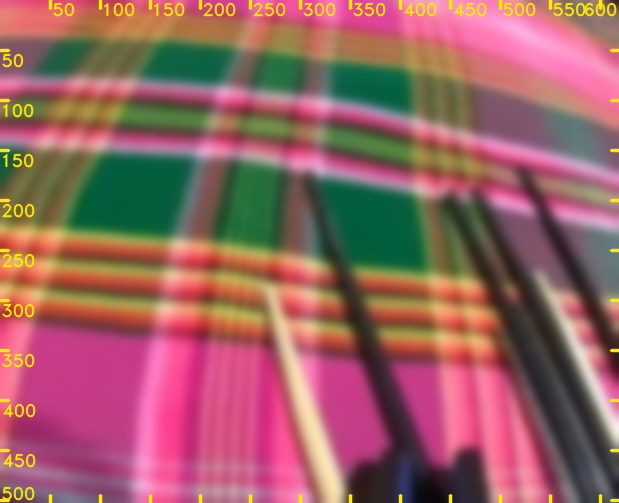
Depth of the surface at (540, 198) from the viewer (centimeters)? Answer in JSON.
{"value_cm": 19.3}
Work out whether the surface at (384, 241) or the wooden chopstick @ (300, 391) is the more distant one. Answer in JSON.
{"value": "surface at (384, 241)"}
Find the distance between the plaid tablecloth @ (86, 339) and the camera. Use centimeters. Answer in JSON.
{"value_cm": 12.6}
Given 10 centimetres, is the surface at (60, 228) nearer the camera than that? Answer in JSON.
{"value": false}
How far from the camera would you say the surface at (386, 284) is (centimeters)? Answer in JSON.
{"value_cm": 15.3}
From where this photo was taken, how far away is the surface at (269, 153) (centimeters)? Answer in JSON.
{"value_cm": 18.0}
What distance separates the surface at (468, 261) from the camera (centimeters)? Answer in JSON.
{"value_cm": 16.6}
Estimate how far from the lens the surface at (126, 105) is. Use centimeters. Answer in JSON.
{"value_cm": 18.5}
